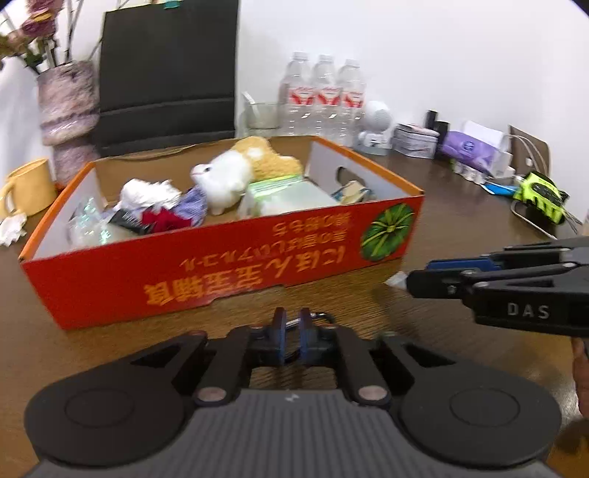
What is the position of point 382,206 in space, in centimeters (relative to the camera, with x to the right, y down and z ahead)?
(7.1, -3.2, 21.1)

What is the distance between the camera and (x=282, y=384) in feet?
0.496

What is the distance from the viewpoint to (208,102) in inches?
16.44

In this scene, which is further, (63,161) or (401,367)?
(63,161)

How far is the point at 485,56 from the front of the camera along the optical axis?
60.4cm

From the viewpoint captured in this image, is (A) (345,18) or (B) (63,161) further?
(A) (345,18)

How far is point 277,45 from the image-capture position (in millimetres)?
485

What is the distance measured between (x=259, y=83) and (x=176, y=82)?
0.210 metres

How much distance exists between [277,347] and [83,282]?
0.461ft

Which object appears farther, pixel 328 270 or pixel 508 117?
pixel 508 117

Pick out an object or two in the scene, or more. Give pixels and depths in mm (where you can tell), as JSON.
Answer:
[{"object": "thin metal carabiner", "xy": [324, 317]}, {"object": "green gadget", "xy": [541, 195]}, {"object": "red cardboard box", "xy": [221, 265], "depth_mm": 181}]

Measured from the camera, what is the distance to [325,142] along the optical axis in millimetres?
371

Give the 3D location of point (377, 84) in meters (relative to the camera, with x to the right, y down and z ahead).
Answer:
(0.219, -0.422, 0.602)

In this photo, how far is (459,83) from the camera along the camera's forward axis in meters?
0.650

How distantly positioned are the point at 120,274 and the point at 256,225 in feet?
0.314

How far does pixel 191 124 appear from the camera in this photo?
16.92 inches

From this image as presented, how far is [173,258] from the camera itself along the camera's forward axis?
0.530 feet

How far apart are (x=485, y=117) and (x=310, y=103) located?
730 millimetres
